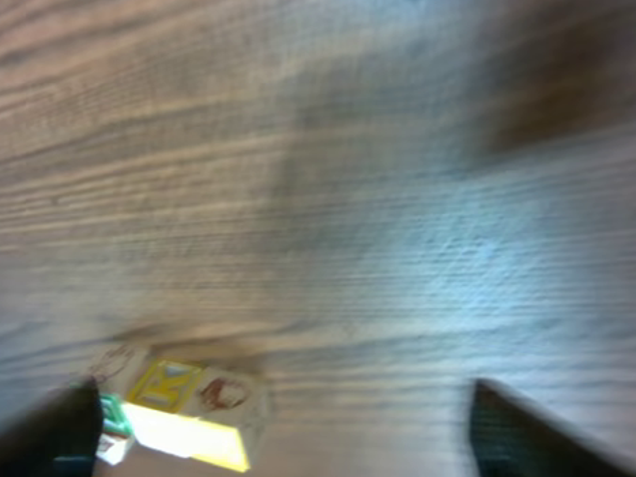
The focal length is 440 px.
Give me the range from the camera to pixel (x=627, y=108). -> From the lens, pixel (x=627, y=108) is about 107 mm away.
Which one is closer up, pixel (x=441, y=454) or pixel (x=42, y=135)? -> Checking pixel (x=441, y=454) against pixel (x=42, y=135), the one with less depth is pixel (x=42, y=135).
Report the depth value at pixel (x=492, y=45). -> The distance between the lens and pixel (x=492, y=45) is 107 mm.
